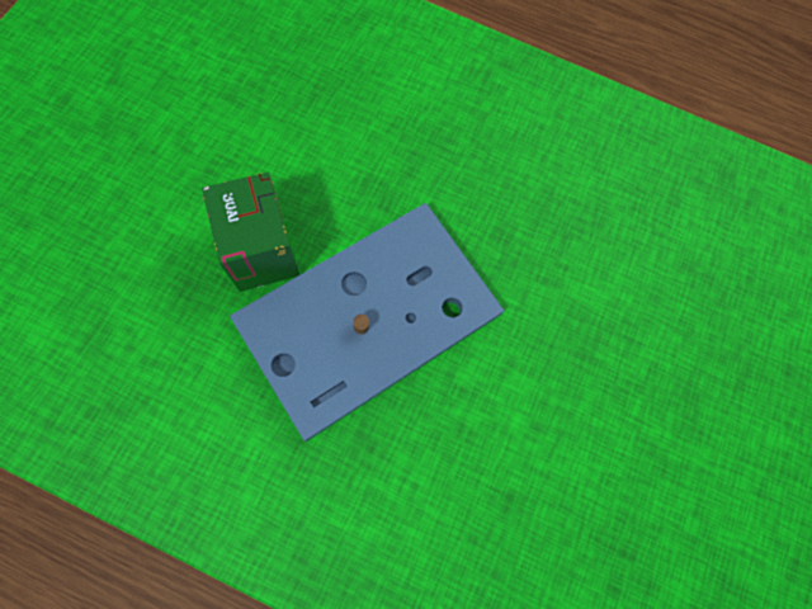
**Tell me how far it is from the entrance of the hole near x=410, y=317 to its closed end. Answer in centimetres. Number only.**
0.7

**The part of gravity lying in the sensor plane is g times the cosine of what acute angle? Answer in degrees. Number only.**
73

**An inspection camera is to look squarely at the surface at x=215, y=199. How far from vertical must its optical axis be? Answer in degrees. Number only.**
0

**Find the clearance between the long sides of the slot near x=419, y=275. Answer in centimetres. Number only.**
1.0

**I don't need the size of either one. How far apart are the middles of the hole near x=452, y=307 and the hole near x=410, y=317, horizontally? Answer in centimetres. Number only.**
3.5

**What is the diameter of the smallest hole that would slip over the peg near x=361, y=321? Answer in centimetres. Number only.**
1.2

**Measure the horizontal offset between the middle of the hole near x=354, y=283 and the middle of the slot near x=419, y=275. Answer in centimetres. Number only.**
5.4

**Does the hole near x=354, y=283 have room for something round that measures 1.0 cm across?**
yes

